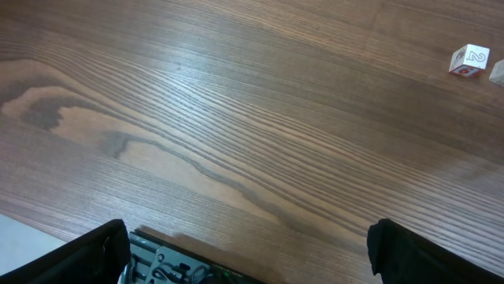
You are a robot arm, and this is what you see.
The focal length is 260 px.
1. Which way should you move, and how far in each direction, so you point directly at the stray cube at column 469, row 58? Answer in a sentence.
To point right at the stray cube at column 469, row 58, I need to shift 11.6 inches to the right and 0.9 inches up.
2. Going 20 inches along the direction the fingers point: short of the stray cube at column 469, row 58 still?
no
